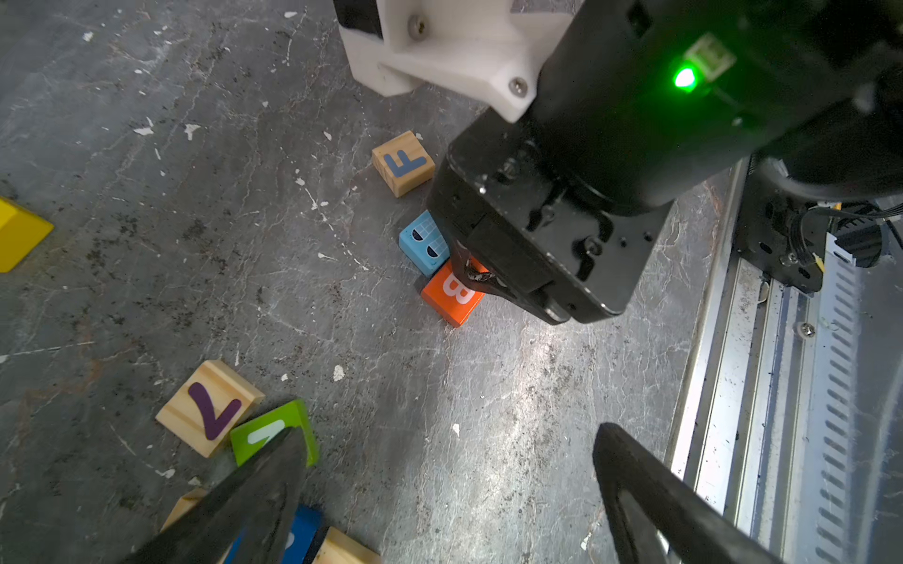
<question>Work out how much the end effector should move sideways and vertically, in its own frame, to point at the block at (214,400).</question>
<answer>left 110 millimeters, then down 30 millimeters</answer>
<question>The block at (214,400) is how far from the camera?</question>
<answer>about 147 millimeters</answer>
